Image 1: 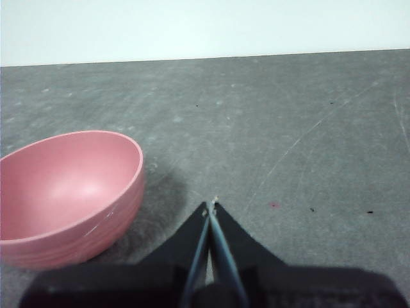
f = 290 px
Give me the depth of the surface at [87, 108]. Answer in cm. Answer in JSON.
{"estimate_cm": 54.4}
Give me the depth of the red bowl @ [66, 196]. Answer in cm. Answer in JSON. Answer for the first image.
{"estimate_cm": 30.8}
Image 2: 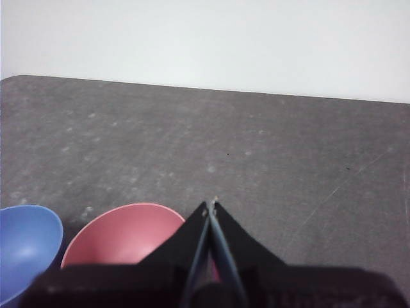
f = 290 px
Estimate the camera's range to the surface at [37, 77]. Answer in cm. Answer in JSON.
{"estimate_cm": 92.0}
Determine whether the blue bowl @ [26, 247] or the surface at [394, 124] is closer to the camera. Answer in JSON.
{"estimate": "blue bowl @ [26, 247]"}
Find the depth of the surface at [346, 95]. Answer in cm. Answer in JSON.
{"estimate_cm": 74.4}
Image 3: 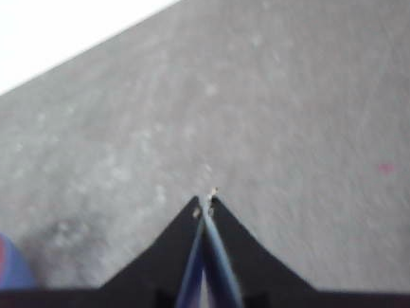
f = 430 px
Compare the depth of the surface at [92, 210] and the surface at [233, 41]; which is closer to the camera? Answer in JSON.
{"estimate": "surface at [92, 210]"}
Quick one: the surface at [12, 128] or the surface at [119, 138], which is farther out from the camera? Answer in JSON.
{"estimate": "surface at [12, 128]"}
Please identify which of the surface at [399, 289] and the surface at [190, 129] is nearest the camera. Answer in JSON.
{"estimate": "surface at [399, 289]"}
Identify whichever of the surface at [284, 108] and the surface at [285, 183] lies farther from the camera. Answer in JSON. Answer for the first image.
{"estimate": "surface at [284, 108]"}
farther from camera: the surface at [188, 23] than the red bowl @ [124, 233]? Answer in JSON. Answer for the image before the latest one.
{"estimate": true}
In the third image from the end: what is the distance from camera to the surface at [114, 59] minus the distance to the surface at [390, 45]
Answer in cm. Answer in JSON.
{"estimate_cm": 11.8}
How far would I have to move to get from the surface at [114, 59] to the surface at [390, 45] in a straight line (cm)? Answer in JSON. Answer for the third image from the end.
{"estimate_cm": 69.1}
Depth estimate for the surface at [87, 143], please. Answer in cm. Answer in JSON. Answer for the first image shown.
{"estimate_cm": 31.0}
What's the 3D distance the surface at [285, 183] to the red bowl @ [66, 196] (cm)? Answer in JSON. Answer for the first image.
{"estimate_cm": 23.6}
